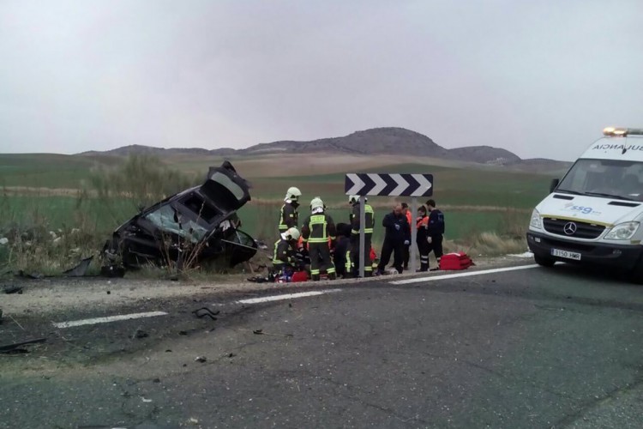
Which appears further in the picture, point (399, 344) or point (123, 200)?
point (123, 200)

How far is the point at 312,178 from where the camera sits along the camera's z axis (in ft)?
85.1

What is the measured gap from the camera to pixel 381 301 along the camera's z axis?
284 inches

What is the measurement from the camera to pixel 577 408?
14.1ft

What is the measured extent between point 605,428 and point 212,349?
3.11 meters

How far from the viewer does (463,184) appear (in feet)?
93.7

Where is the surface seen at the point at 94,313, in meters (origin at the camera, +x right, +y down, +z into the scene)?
(-2.32, 1.01, 5.98)

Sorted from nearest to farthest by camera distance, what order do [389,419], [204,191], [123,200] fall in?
[389,419] → [204,191] → [123,200]

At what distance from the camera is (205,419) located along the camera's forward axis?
3.75m

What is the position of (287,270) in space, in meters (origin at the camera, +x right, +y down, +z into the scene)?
(-0.65, 1.08, 11.25)

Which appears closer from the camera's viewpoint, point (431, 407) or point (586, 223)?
point (431, 407)

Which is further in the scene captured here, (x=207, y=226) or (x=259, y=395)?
(x=207, y=226)

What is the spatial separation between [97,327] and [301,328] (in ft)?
6.37

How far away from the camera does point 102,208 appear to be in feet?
44.7

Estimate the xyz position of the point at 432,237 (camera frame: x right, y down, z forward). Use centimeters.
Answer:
(263, 54, 1382)

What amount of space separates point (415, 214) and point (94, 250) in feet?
20.7

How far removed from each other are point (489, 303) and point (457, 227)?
14.4m

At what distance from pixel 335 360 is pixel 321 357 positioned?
5.4 inches

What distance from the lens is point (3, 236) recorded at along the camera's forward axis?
425 inches

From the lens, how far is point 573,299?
8008 millimetres

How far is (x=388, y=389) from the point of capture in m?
4.43

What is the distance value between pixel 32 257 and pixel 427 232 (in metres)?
8.42

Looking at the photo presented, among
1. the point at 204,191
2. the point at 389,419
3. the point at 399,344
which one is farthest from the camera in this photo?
the point at 204,191
